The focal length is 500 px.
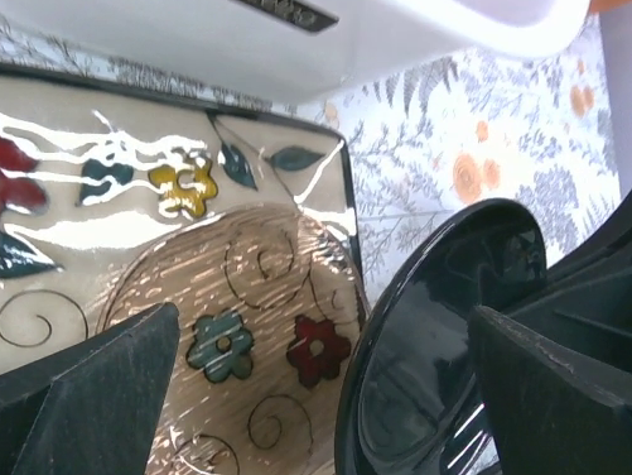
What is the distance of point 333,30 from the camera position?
18.7cm

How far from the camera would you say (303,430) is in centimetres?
26.0

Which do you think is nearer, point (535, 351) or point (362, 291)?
point (535, 351)

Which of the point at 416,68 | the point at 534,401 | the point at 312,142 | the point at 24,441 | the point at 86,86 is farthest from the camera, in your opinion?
the point at 416,68

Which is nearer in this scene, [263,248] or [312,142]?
[263,248]

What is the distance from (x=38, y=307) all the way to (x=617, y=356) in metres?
0.276

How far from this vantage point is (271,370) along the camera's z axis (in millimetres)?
254

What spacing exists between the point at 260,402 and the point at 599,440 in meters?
0.192

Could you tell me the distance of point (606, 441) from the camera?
75 millimetres

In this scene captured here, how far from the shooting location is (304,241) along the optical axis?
27.7 centimetres

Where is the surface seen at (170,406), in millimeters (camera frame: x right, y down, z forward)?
(-65, 75, 218)

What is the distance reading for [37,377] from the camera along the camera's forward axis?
3.51 inches

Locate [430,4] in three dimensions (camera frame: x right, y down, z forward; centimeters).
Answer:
(3.5, -7.1, 15.2)

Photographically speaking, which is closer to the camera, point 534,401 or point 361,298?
point 534,401

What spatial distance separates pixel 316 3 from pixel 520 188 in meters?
0.364

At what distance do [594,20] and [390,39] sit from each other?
2.044 feet

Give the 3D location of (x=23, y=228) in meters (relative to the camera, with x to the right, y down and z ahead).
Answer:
(-0.112, -0.004, 0.190)

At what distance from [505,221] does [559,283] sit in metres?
0.068

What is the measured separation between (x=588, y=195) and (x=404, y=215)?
34.7 centimetres

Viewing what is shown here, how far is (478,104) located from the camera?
43.9 cm

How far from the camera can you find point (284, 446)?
0.251 metres

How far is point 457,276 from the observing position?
0.220m

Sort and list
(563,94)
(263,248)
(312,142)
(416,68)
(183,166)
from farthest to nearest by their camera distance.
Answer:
(563,94), (416,68), (312,142), (263,248), (183,166)
